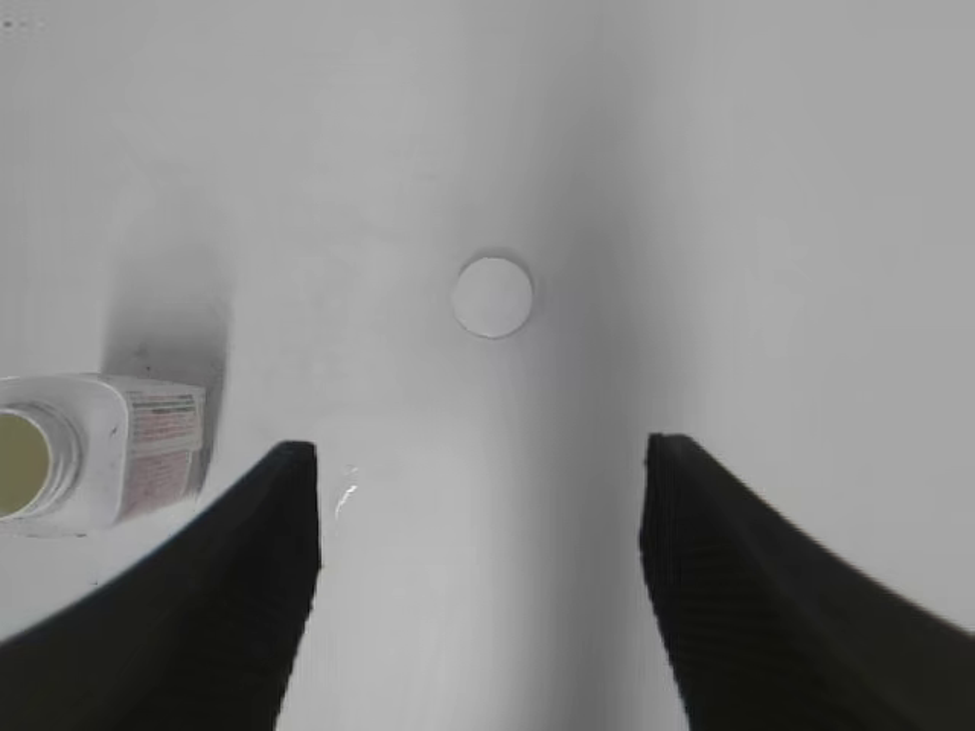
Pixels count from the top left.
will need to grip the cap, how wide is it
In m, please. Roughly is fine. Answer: 0.04 m, roughly.
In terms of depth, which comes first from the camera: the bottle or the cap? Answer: The bottle is nearer.
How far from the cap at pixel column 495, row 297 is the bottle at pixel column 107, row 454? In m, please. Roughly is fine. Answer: Around 0.18 m.
